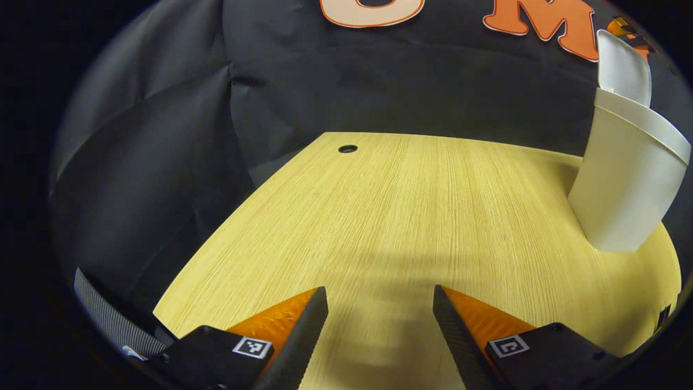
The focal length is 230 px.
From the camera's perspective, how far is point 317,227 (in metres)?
0.34

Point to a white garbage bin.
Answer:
[619,185]

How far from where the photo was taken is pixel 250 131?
0.59 m

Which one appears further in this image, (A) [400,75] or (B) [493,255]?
(A) [400,75]

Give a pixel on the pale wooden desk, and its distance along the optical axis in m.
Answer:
(422, 219), 0.327 m

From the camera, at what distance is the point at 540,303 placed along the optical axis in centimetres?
15.8

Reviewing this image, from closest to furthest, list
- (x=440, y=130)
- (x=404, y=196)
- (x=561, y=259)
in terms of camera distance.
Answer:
(x=561, y=259), (x=404, y=196), (x=440, y=130)

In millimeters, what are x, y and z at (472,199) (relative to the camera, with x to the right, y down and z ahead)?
(221, 9, 346)

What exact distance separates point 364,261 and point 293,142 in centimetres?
53.8

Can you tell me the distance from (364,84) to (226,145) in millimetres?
433

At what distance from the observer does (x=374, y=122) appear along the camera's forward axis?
60.9cm

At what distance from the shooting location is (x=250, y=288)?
0.849 ft

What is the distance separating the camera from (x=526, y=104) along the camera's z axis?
391 mm

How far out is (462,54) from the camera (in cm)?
37.7

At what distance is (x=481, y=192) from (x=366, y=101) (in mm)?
414

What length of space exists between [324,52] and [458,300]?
0.66 m

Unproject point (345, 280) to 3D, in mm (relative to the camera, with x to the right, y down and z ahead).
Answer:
(-4, 119, 254)

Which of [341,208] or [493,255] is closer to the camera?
[493,255]

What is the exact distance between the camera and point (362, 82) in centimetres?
52.8
